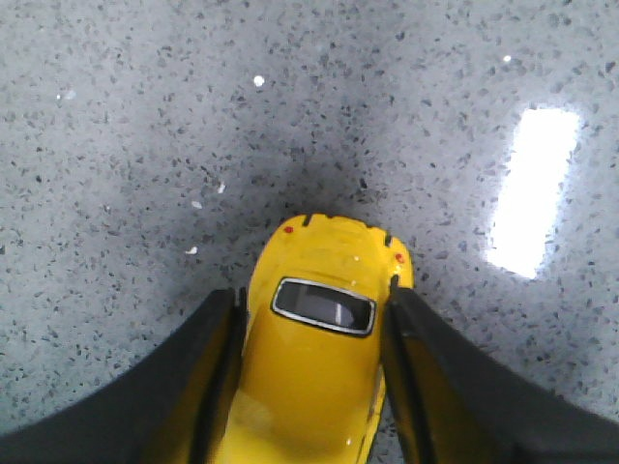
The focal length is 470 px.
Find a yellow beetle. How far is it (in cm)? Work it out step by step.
Pixel: (308, 400)
Edges: (247, 333), (379, 360)
Size in the image = √((379 − 247)² + (360 − 333)²) = 135 px
True size ≈ 3.4 cm
Depth = focal length × true size ÷ size in the image = 470 × 3.4 ÷ 135 = 11.8 cm
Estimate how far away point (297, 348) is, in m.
0.118
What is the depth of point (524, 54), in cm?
13.8
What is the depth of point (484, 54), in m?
0.140
